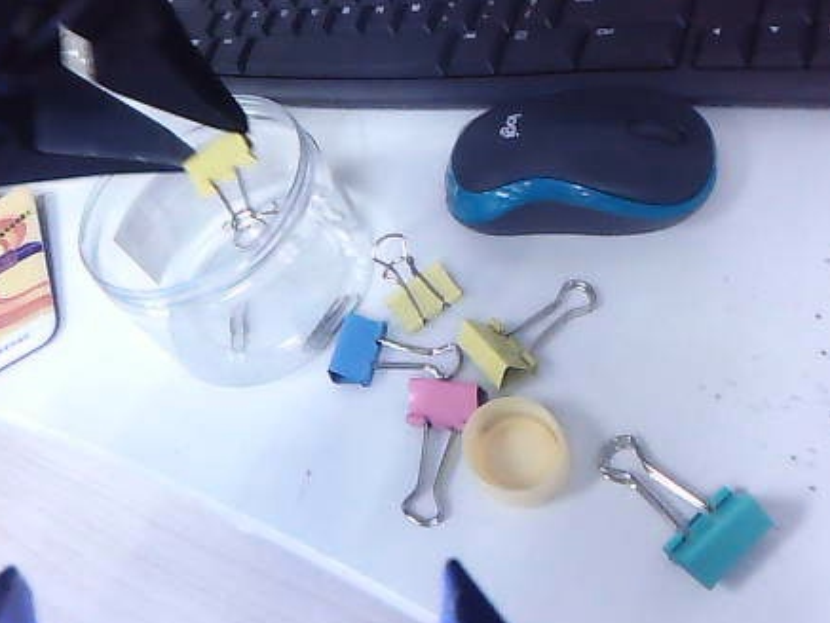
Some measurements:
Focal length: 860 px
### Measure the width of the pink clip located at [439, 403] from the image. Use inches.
0.6 in.

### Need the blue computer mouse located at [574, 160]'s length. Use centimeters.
9.2 cm.

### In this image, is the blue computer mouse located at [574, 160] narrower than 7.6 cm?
Yes.

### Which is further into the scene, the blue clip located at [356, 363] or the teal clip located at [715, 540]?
The blue clip.

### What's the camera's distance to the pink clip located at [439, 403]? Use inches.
11.7 in.

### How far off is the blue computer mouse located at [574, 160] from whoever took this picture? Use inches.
12.0 in.

